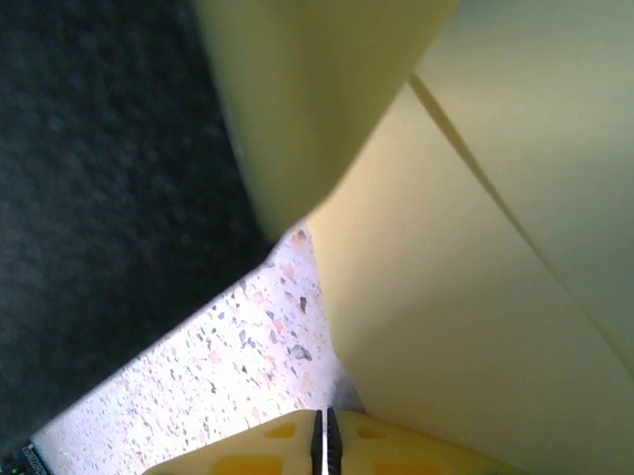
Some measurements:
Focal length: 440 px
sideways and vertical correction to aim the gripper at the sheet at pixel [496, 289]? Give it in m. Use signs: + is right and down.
0.025, -0.042
